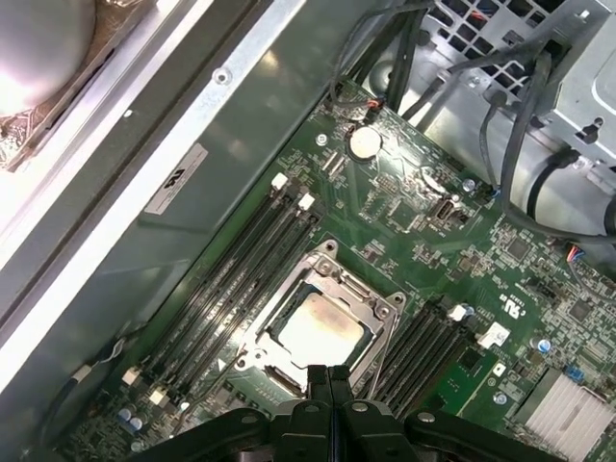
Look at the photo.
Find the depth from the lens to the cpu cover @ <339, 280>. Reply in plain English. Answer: Around 24.2 cm.
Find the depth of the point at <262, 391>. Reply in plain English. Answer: Around 24.3 cm.
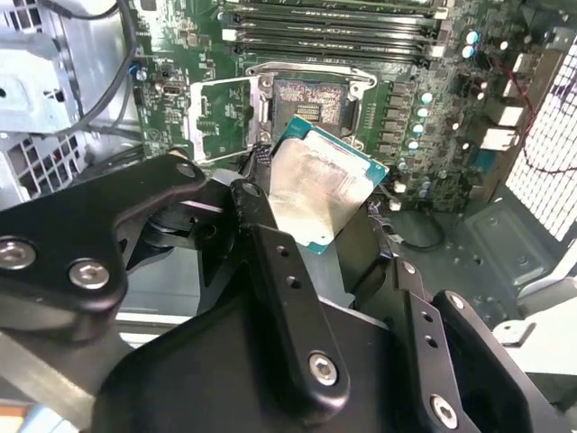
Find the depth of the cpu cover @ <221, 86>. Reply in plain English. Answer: Around 28.5 cm.
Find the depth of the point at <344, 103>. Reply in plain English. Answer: Around 28.7 cm.
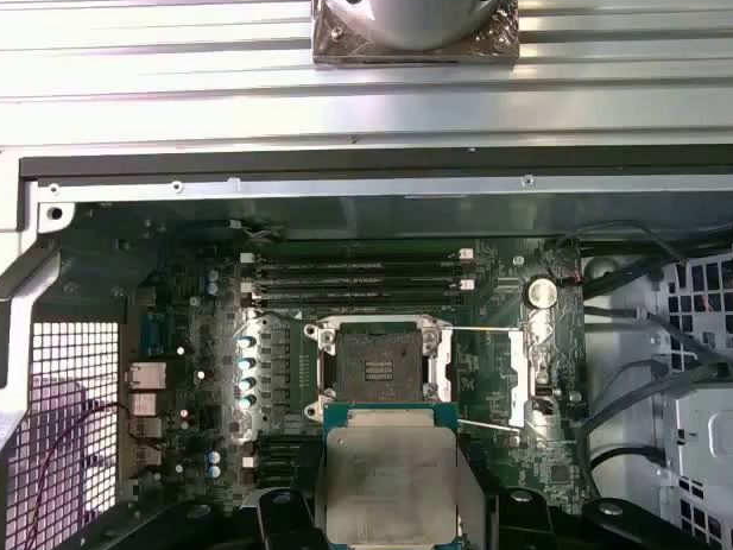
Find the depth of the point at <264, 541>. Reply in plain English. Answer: Around 9.5 cm.
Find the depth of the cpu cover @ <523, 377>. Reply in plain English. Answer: Around 32.3 cm.
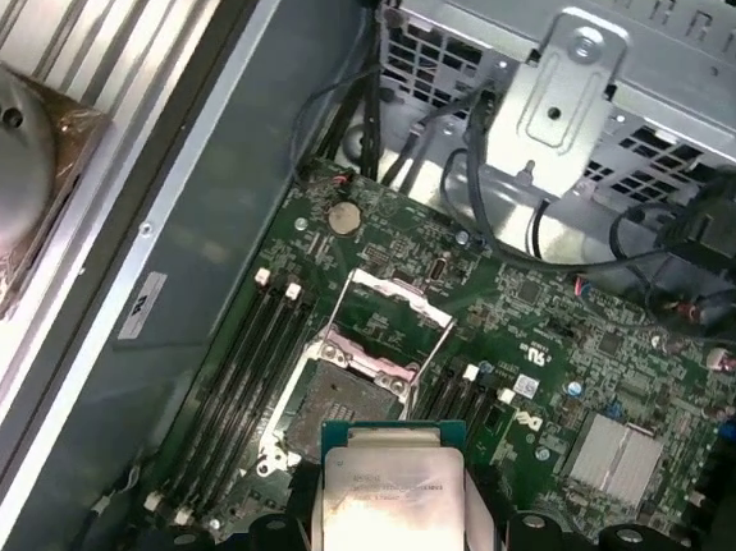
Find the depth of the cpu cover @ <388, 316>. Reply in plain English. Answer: Around 31.4 cm.
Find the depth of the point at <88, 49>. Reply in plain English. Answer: Around 35.3 cm.
